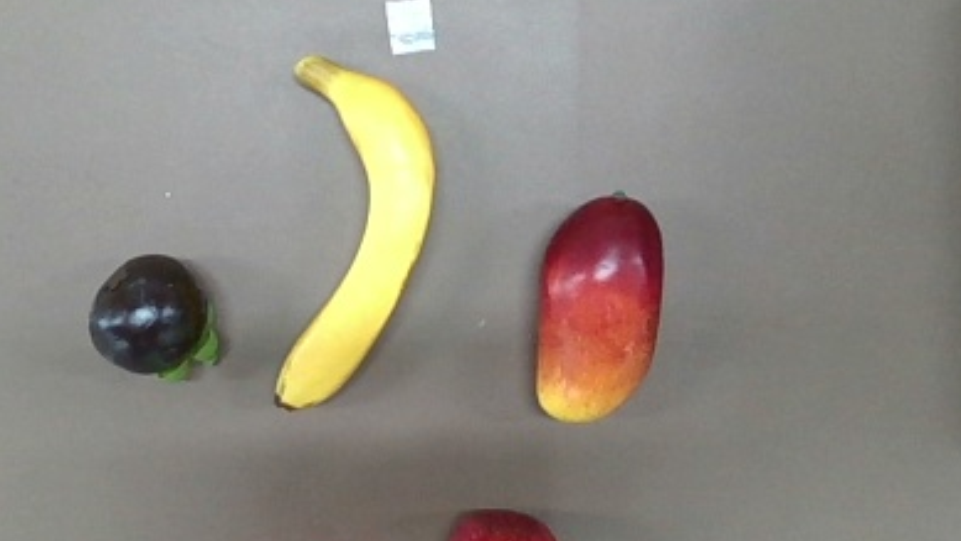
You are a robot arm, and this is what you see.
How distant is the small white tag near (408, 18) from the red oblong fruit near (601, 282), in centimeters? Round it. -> 18 centimeters
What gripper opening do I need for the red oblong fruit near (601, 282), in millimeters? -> 59 millimeters
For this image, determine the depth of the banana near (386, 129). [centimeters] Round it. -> 50 centimeters
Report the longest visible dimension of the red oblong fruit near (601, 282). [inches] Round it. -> 5 inches
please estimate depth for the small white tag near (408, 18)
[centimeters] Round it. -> 52 centimeters
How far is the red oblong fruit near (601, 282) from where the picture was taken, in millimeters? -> 478 millimeters
